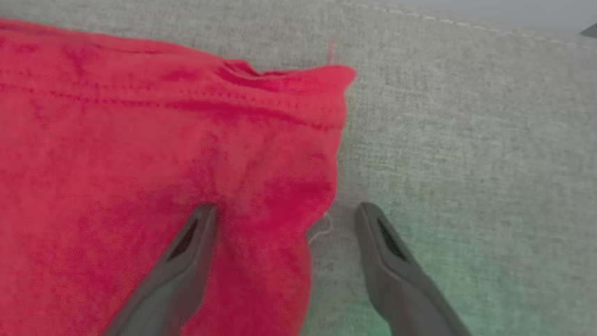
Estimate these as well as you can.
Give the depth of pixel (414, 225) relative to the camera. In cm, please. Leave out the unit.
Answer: 12.7
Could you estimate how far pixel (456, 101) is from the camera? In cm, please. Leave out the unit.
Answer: 14.0
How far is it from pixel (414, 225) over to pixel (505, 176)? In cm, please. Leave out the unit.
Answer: 4.3
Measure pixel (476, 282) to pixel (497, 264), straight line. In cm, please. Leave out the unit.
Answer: 1.1
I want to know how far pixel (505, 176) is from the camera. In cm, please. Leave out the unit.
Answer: 13.6
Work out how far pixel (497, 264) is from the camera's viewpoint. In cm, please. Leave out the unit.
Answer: 12.8
